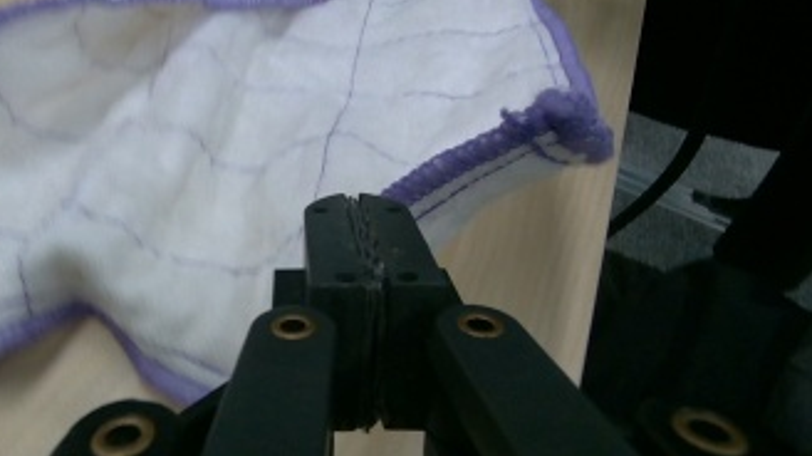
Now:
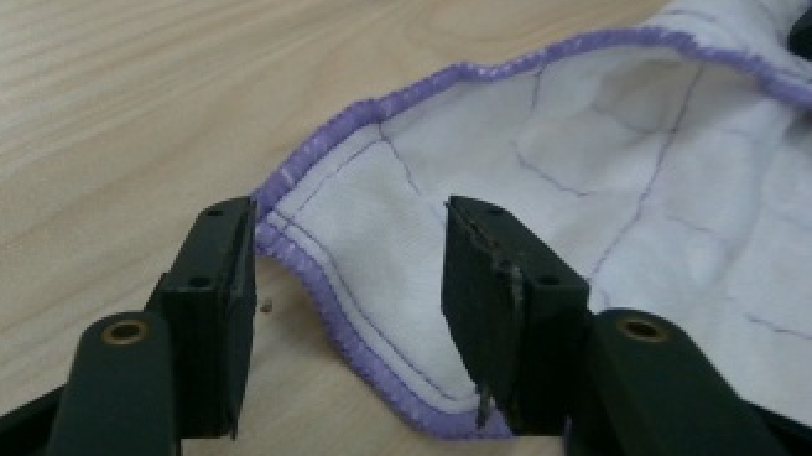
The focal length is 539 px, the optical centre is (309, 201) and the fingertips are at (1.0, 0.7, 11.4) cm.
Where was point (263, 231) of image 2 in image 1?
out of view
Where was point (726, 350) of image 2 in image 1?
[223, 205]
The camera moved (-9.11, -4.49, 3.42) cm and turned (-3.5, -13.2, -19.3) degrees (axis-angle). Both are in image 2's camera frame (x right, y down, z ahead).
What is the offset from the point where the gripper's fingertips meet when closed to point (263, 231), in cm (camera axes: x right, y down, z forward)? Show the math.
Match in image 1: out of view, so can't triangulate
Depth: about 11.5 cm
Right of the camera = (x - centre x) * depth / focal length = (263 - 309) * 11.5 / 539 = -1.0 cm
Down from the camera = (y - centre y) * depth / focal length = (231 - 201) * 11.5 / 539 = 0.6 cm
From the fingertips = (right, down, depth) - fingertips = (-1.0, 0.6, 11.5) - (1.0, 0.7, 11.4) = (-2.0, -0.1, 0.1) cm
If I closed now, would that point be between the fingertips? yes
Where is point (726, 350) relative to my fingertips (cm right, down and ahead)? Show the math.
Match in image 1: (223, 205)
Lens distortion: small
Without the rotation = (223, 205) rotated by (3.5, 13.2, 19.3) degrees = (355, 165)
Disparity in x = 355 - 726 = -371 px
Pixels from centre = 355 - 309 = 46 px
Depth = (focal length * move right - pixels from centre * move ahead) / disparity = (539 * (-9.11) - 46 * 3.42) / (-371) = (-4910.29 - 157.32) / (-371) = -5067.61 / (-371) = 13.7 cm
Right of the camera = (x - centre x) * depth / focal length = (726 - 309) * 13.7 / 539 = 10.6 cm
Down from the camera = (y - centre y) * depth / focal length = (350 - 201) * 13.7 / 539 = 3.8 cm
From the fingertips = (right, down, depth) - fingertips = (10.6, 3.8, 13.7) - (1.0, 0.7, 11.4) = (9.6, 3.1, 2.3) cm
If I closed now, would that point be between the fingertips? no
